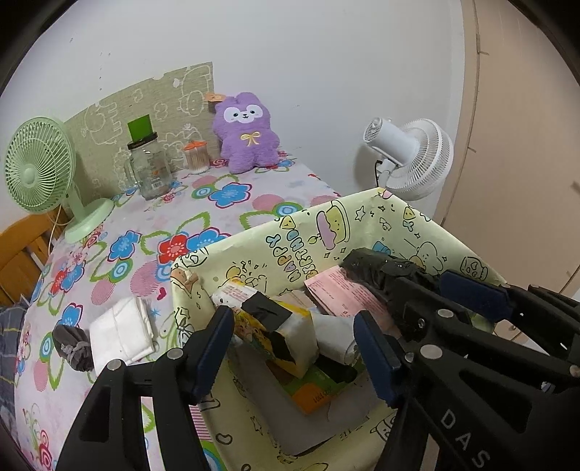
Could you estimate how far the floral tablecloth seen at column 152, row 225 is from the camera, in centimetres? 34.6cm.
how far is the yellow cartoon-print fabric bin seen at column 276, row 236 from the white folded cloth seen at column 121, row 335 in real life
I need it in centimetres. 19.2cm.
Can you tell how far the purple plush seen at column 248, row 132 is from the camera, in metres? 0.433m.
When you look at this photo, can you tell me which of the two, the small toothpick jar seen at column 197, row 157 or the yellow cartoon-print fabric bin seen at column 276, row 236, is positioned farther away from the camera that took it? The small toothpick jar.
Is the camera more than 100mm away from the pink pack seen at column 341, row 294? Yes.
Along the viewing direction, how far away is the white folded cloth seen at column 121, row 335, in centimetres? 17.0cm.
